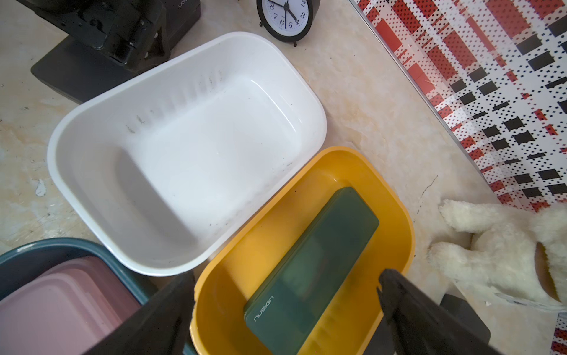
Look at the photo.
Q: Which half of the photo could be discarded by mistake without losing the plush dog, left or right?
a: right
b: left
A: b
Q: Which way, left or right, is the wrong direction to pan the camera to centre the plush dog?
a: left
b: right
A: a
